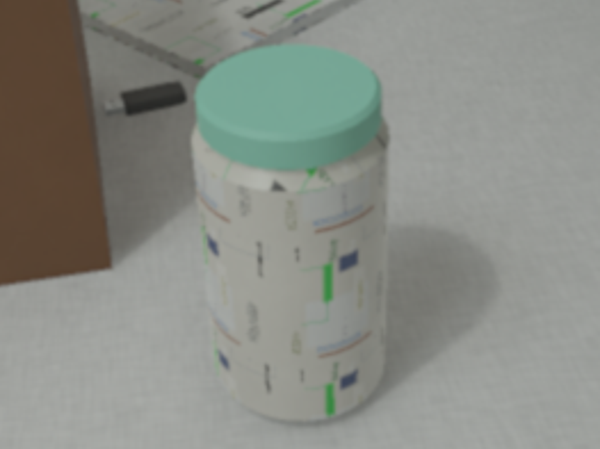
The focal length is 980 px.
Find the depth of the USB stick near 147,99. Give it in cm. 58.2 cm
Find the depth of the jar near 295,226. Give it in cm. 33.4 cm
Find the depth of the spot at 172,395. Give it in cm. 41.1 cm
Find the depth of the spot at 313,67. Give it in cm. 34.9 cm
